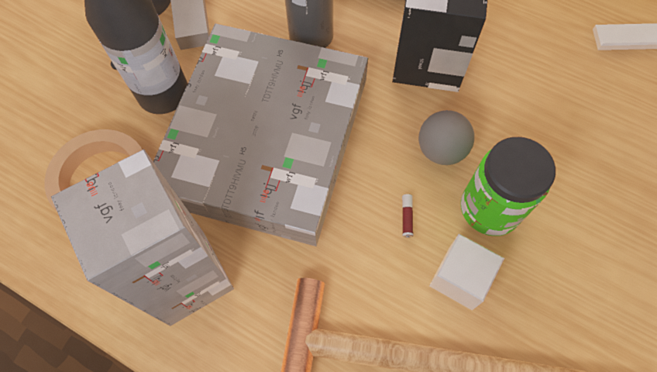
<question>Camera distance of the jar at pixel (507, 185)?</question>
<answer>46.0 centimetres.</answer>
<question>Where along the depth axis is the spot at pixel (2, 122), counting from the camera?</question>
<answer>60.9 centimetres.</answer>
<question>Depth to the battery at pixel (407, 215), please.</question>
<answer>55.0 centimetres.</answer>
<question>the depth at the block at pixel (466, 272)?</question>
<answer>49.1 centimetres.</answer>
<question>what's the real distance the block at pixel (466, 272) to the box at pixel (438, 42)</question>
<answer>22.9 centimetres.</answer>
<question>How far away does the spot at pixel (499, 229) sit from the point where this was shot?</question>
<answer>52.5 centimetres.</answer>
